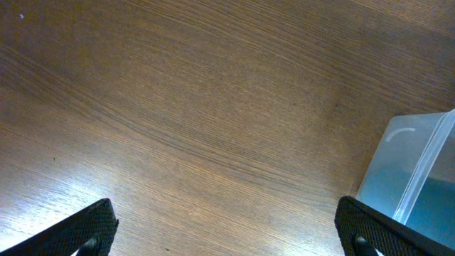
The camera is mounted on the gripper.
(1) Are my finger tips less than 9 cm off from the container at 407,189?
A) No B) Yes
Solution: A
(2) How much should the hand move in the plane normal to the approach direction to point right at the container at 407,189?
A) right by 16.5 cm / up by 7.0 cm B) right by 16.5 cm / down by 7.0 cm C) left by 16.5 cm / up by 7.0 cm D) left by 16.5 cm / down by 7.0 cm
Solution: B
